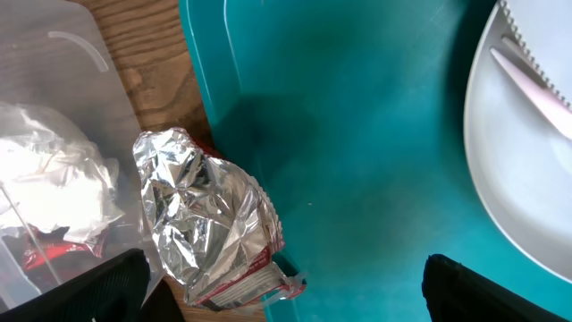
The z-distance from the camera to the teal tray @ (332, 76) is fourteen centimetres.
The z-distance from the camera to the silver foil wrapper @ (211, 217) is thirteen centimetres.
The horizontal and vertical correction to target the teal tray is two centimetres right and five centimetres up.
To line the gripper up with the silver foil wrapper @ (211, 217), it needs to move three centimetres left.
